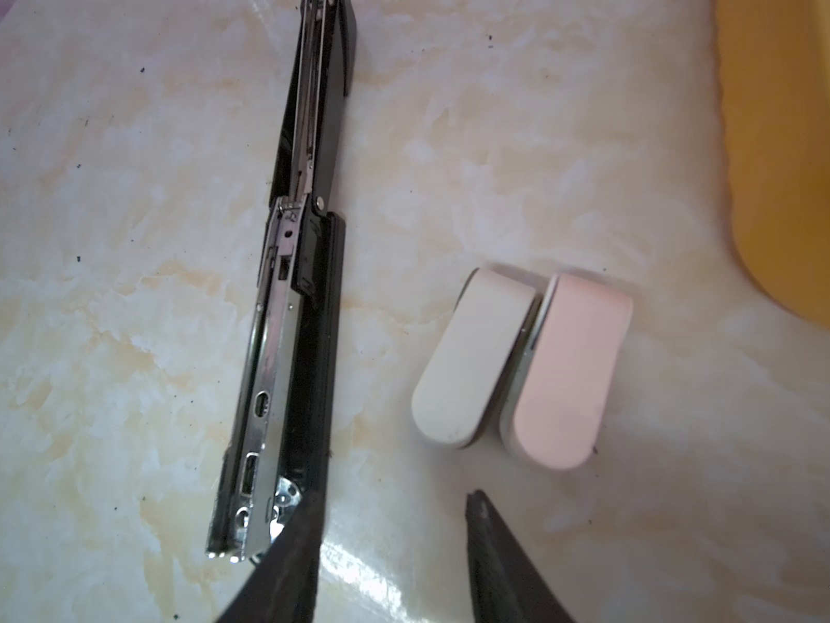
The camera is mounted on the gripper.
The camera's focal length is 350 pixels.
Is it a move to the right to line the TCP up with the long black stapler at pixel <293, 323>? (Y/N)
N
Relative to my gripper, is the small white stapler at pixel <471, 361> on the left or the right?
right
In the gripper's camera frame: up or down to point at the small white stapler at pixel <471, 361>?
up
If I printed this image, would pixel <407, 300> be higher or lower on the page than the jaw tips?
higher
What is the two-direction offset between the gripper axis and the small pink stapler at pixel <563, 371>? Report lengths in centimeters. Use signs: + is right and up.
(5.3, 2.5)
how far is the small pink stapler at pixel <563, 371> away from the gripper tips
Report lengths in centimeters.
6.4
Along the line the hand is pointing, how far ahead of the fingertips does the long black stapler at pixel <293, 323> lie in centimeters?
7.0
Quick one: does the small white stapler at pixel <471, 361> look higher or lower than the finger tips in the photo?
higher
